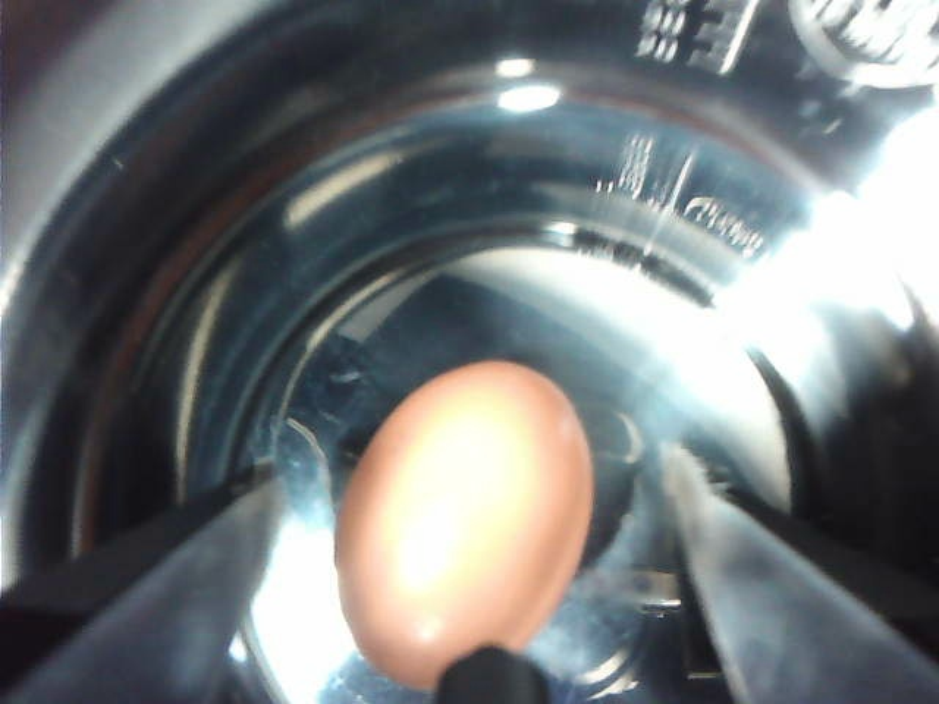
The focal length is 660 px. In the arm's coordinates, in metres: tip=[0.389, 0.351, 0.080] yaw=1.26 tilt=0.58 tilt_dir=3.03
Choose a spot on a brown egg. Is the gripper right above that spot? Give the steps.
Brown egg: pixel (462, 530)
Where the gripper would land: (480, 477)
Error right in the picture ≈ 0.001 m
Error up in the picture ≈ -0.008 m
Picture right, in the arm's axes = (cos(yaw), sin(yaw)) = (cos(1.26), sin(1.26)) = (0.306, 0.952)
Picture up, in the arm's axes = (-sin(yaw), cos(yaw)) = (-0.952, 0.306)
Move = error right × picture right + error up × picture up = 0.001 × (0.306, 0.952) + (-0.008) × (-0.952, 0.306) = (0.008, -0.001) m
New position = tip + move = (0.389, 0.351) + (0.008, -0.001) = (0.397, 0.350) m
Distance to move = √(0.008² + (-0.001)²) = 0.008 m
Lined up (within 0.02 m)? 0.008 < 0.02, so yes
